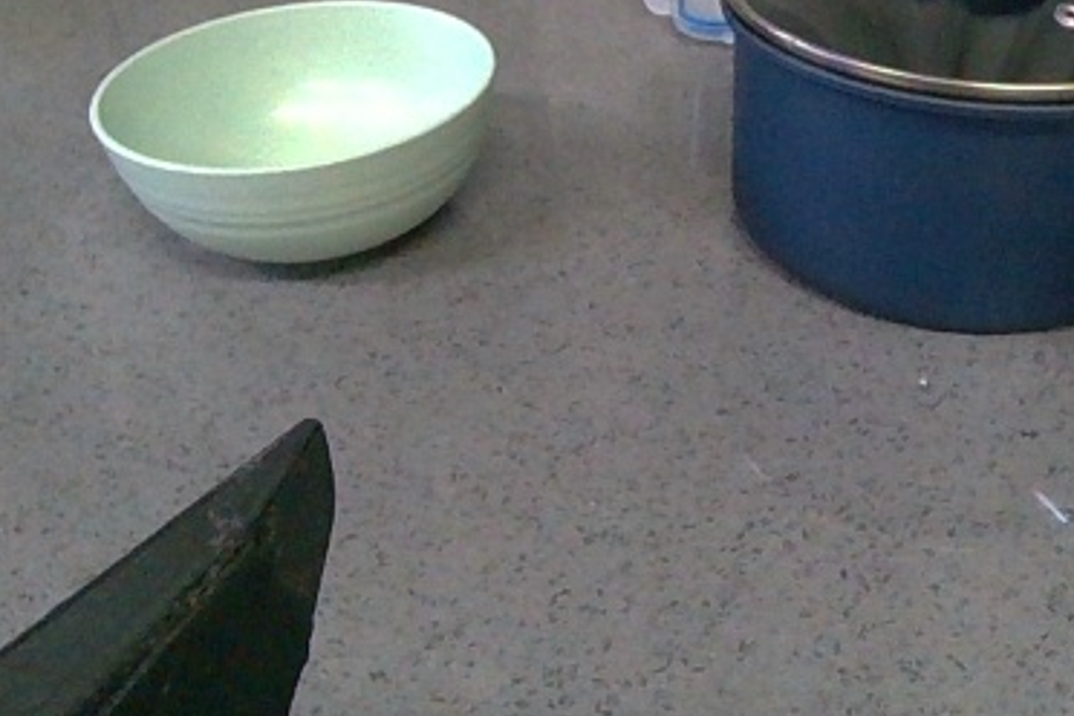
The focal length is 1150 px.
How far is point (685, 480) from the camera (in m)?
0.313
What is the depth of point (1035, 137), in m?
0.324
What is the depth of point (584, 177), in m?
0.455
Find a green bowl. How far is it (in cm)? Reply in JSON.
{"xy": [293, 131], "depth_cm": 45.2}
